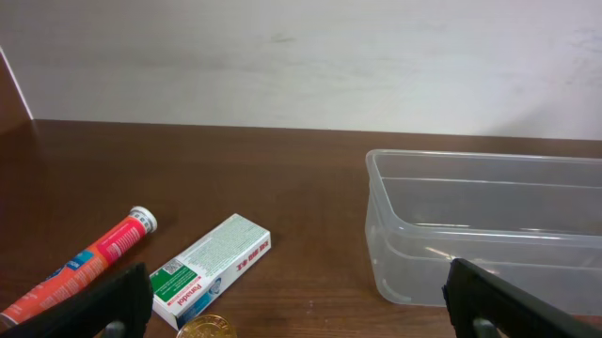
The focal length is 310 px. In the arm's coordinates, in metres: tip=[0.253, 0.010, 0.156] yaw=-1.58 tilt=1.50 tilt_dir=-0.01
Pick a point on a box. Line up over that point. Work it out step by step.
Box: at (195, 277)
Spot straight below the gripper: below the picture
Error right in the picture ≈ -0.088 m
Error up in the picture ≈ 0.119 m
Picture right, in the arm's axes = (cos(yaw), sin(yaw)) = (cos(-1.58), sin(-1.58)) = (-0.009, -1.000)
Picture up, in the arm's axes = (-sin(yaw), cos(yaw)) = (1.000, -0.009)
Move = error right × picture right + error up × picture up = -0.088 × (-0.009, -1.000) + 0.119 × (1.000, -0.009) = (0.120, 0.087) m
Target = tip + move = (0.253, 0.010) + (0.120, 0.087) = (0.373, 0.097) m
Length of the move = √(0.120² + 0.087²) = 0.148 m
Lined up already (within 0.02 m)? 0.148 ≥ 0.02, so no
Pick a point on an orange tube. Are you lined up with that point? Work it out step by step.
Orange tube: at (82, 268)
Spot straight below the gripper: below the picture
Error right in the picture ≈ -0.194 m
Error up in the picture ≈ 0.127 m
Picture right, in the arm's axes = (cos(yaw), sin(yaw)) = (cos(-1.58), sin(-1.58)) = (-0.009, -1.000)
Picture up, in the arm's axes = (-sin(yaw), cos(yaw)) = (1.000, -0.009)
Move = error right × picture right + error up × picture up = -0.194 × (-0.009, -1.000) + 0.127 × (1.000, -0.009) = (0.129, 0.193) m
Target = tip + move = (0.253, 0.010) + (0.129, 0.193) = (0.382, 0.203) m
Length of the move = √(0.129² + 0.193²) = 0.232 m
Lined up (within 0.02 m)? 0.232 ≥ 0.02, so no
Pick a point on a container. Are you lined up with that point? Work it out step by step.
Container: at (500, 210)
Spot straight below the gripper: below the picture
Error right in the picture ≈ 0.246 m
Error up in the picture ≈ 0.227 m
Picture right, in the arm's axes = (cos(yaw), sin(yaw)) = (cos(-1.58), sin(-1.58)) = (-0.009, -1.000)
Picture up, in the arm's axes = (-sin(yaw), cos(yaw)) = (1.000, -0.009)
Move = error right × picture right + error up × picture up = 0.246 × (-0.009, -1.000) + 0.227 × (1.000, -0.009) = (0.225, -0.248) m
Target = tip + move = (0.253, 0.010) + (0.225, -0.248) = (0.478, -0.238) m
Length of the move = √(0.225² + (-0.248)²) = 0.335 m
Lined up (within 0.02 m)? 0.335 ≥ 0.02, so no
